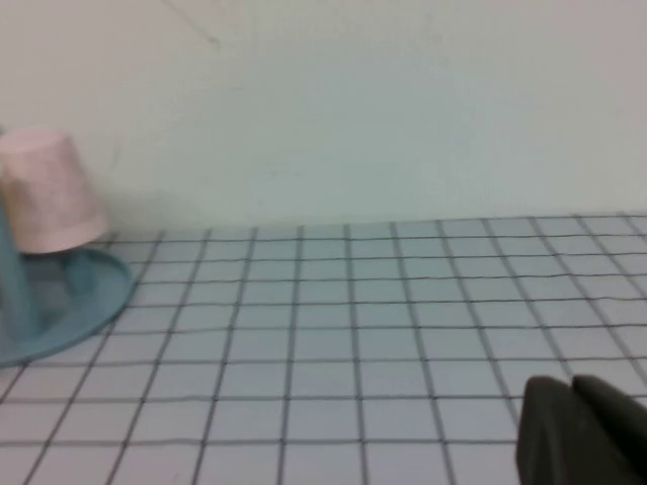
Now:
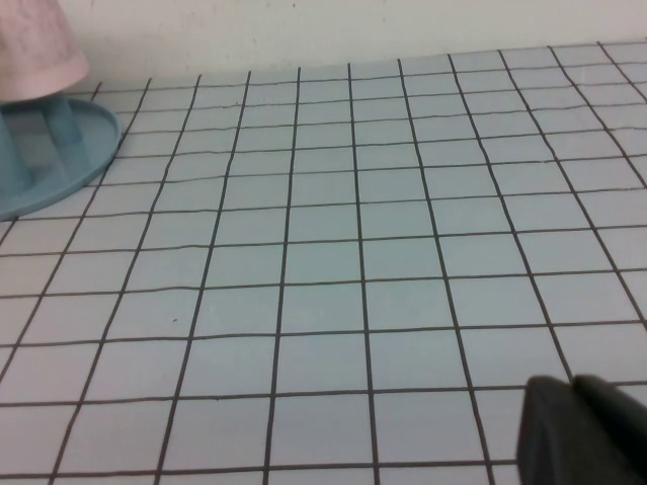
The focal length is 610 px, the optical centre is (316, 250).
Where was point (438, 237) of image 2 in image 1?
[434, 396]
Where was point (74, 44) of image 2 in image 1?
[100, 203]
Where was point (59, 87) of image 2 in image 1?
[79, 242]
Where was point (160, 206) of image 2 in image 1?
[169, 355]
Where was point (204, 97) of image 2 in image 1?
[212, 251]
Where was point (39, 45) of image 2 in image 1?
[69, 204]
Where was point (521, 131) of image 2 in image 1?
[507, 294]
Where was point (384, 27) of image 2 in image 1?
[379, 195]
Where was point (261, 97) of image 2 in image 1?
[265, 253]
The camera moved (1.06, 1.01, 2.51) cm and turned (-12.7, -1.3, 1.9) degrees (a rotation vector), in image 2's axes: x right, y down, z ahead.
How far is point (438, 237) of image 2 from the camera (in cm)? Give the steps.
In image 1: (434, 396)
Lens distortion: small
With the camera's turn undone = (434, 396) rotated by (12.7, 1.3, -1.9) degrees = (448, 254)
Parallax in y = 254 − 237 = 17 px
Pixels from centre = 254 − 250 = 4 px
Depth = (focal length × move down − pixels from centre × move ahead) / parallax = (610 × 1.01 − 4 × 2.51) / 17 = (616.1 − 10.04) / 17 = 606.06 / 17 = 35.7 cm
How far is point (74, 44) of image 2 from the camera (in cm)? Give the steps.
In image 1: (100, 203)
Lens distortion: small
With the camera's turn undone = (100, 203) rotated by (12.7, 1.3, -1.9) degrees = (103, 71)
Parallax in x = 103 − 74 = 29 px
Pixels from centre = 103 − 316 = -213 px
Depth = (focal length × move right − pixels from centre × move ahead) / parallax = (610 × 1.06 − (-213) × 2.51) / 29 = (646.6 − (-534.63)) / 29 = 1181.23 / 29 = 40.7 cm
